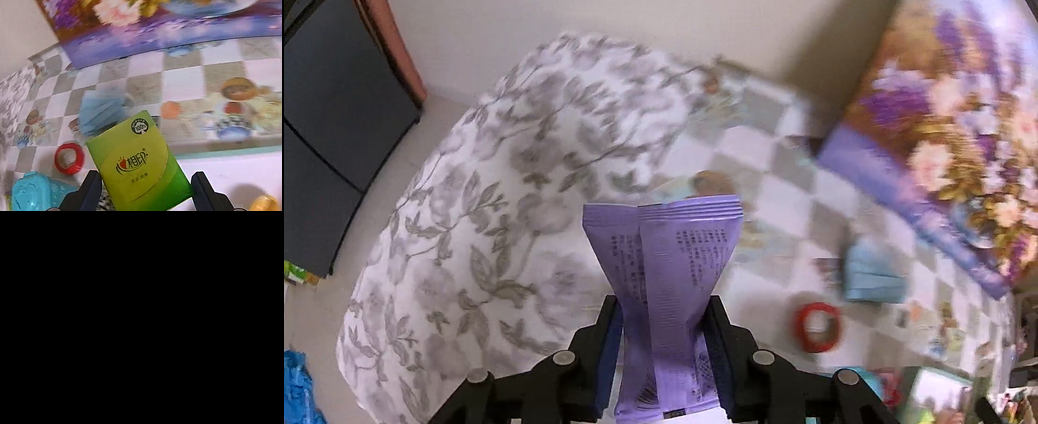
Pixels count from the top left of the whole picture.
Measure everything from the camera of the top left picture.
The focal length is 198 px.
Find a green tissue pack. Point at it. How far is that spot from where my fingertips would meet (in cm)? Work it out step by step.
Where the fingertips would meet: at (145, 176), depth ≈ 12.9 cm
Green tissue pack: at (140, 169), depth ≈ 11.0 cm
Ahead = object depth - fingertip depth = 11.0 - 12.9 = -1.9 cm
Right of the fingertips ≈ -0.3 cm
Down from the fingertips ≈ -1.0 cm
Distance = sqrt(ahead^2 + right^2 + down^2) = sqrt((-1.9)^2 + (-0.3)^2 + (-1.0)^2) = 2.2 cm
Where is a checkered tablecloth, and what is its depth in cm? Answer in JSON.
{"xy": [253, 63], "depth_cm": 26.2}
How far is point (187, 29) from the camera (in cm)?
30.4
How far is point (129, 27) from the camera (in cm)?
32.2
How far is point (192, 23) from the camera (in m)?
0.29
